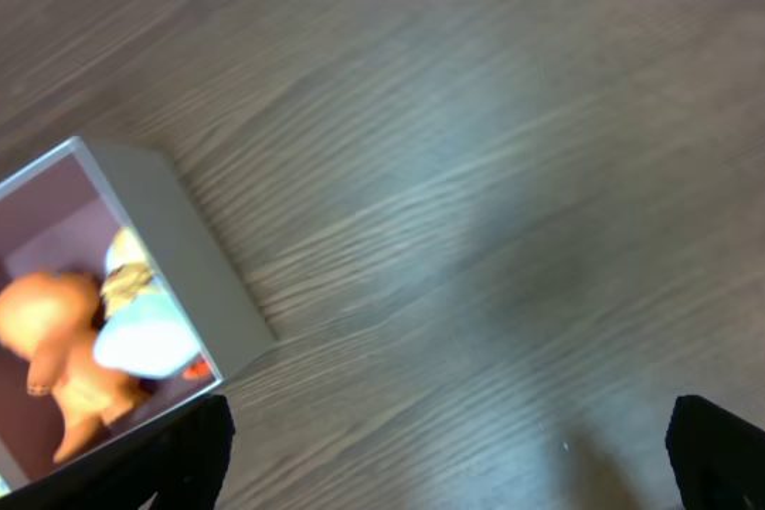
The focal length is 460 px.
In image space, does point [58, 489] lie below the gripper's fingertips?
Yes
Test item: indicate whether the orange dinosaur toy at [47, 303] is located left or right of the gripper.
Left
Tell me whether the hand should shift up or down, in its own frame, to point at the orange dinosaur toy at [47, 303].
Down
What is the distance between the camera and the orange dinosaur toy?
0.359 m
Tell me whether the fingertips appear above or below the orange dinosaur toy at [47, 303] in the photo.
Below
